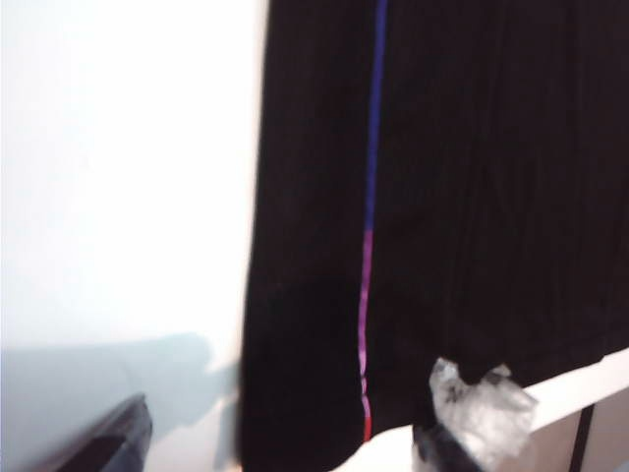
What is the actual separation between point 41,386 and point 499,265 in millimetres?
168

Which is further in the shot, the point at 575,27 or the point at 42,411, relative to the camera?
the point at 575,27

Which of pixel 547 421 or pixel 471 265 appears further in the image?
pixel 547 421

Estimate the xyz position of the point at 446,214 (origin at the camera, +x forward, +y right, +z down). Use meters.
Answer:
(0.166, 0.046, -0.008)

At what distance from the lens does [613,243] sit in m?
0.267

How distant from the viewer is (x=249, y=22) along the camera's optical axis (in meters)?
0.107

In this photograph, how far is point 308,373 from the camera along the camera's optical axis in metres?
0.136

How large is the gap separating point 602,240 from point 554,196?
71 millimetres

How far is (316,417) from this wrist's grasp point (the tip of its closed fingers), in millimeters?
50

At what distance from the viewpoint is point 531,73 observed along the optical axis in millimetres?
182

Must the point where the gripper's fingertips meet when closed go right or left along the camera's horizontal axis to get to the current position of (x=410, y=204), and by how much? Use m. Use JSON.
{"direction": "right", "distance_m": 0.039}

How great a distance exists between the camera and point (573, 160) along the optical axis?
0.716 feet

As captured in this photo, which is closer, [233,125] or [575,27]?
[233,125]

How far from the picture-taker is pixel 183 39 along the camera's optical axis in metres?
0.099

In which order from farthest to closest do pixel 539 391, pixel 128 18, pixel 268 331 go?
1. pixel 539 391
2. pixel 268 331
3. pixel 128 18

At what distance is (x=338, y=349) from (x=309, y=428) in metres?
0.026

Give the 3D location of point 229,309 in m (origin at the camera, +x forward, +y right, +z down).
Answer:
(0.118, -0.025, 0.019)

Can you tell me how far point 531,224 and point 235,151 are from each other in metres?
0.149

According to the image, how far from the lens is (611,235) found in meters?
0.263

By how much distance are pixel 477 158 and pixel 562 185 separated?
7.2cm

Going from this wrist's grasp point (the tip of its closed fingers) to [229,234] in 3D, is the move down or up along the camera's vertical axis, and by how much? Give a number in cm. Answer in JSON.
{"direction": "up", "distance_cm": 3.9}

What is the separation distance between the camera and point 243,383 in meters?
0.125

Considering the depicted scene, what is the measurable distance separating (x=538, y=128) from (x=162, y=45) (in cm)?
15.9

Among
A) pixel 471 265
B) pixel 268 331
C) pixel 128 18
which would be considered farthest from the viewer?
pixel 471 265

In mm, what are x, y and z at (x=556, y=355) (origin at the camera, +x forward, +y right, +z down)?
(243, 127, 64)

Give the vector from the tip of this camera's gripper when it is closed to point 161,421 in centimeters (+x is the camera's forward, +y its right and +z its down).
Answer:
(1.7, -3.1, 0.8)

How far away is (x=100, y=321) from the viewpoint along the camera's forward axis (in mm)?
99
